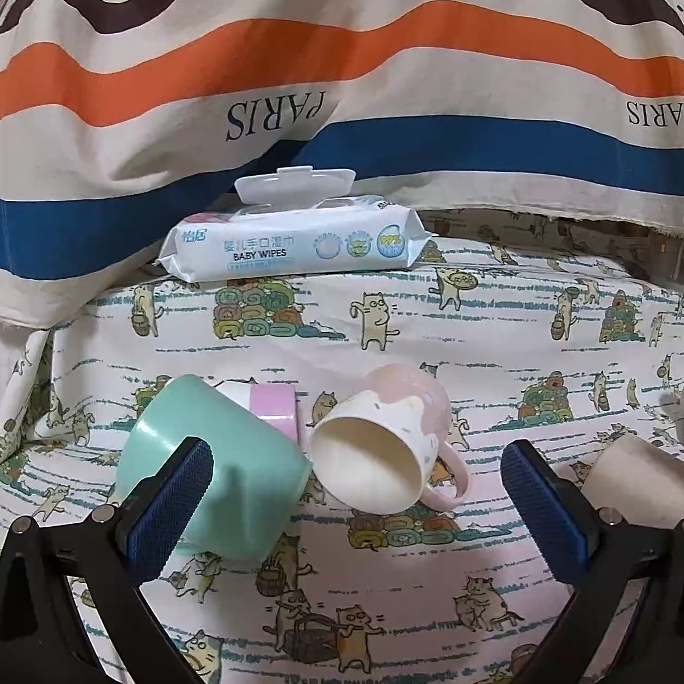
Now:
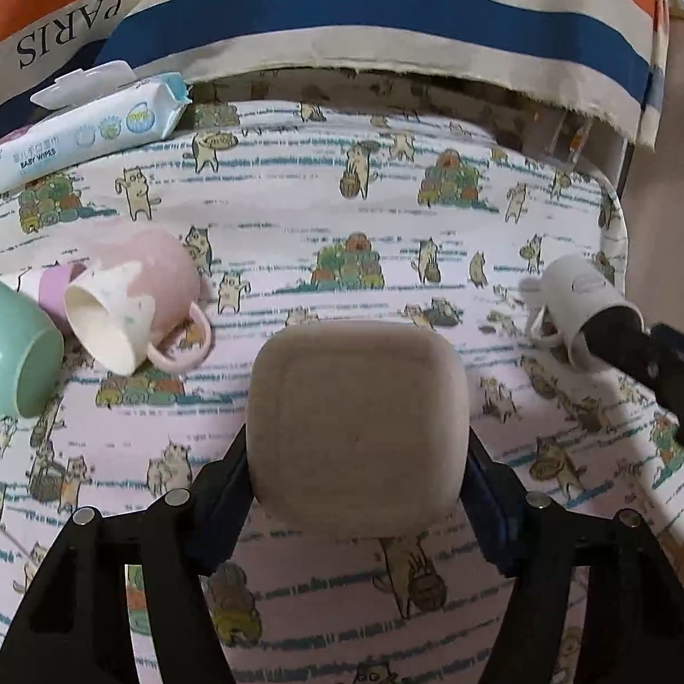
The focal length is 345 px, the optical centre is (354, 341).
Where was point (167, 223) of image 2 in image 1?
[399, 356]
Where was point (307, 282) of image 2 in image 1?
[515, 418]
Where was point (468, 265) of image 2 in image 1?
[625, 391]
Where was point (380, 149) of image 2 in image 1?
[579, 295]
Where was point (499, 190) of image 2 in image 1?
[646, 320]
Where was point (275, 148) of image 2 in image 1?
[507, 291]
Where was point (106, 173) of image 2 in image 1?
[341, 293]
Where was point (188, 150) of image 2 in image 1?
[434, 285]
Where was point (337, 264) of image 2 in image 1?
[537, 400]
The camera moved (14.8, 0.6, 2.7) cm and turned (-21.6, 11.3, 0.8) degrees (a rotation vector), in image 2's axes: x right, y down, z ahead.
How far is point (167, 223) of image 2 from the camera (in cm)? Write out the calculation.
Same point in image 1: (399, 356)
Lens distortion: too large to triangulate
Depth by eye ≈ 26.2 cm
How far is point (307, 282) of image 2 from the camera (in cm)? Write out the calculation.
Same point in image 1: (515, 418)
Lens distortion: too large to triangulate
Depth by eye ≈ 33.9 cm
